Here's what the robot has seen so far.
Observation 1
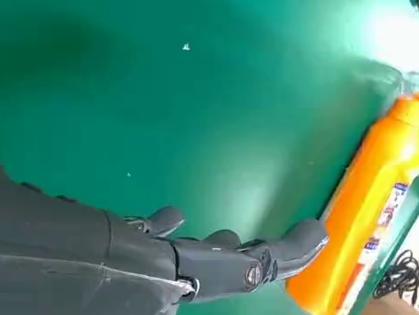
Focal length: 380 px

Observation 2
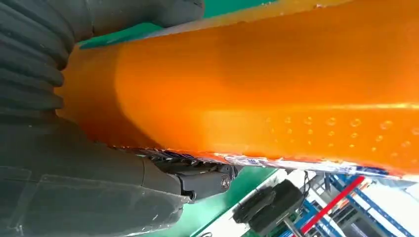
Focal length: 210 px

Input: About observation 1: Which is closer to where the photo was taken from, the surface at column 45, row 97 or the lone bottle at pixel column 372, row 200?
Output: the surface at column 45, row 97
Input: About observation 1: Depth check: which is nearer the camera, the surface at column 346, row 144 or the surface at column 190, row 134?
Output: the surface at column 190, row 134
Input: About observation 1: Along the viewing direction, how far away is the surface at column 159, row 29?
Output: 22.6 cm
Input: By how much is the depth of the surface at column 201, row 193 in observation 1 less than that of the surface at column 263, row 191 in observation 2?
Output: 52.5 cm
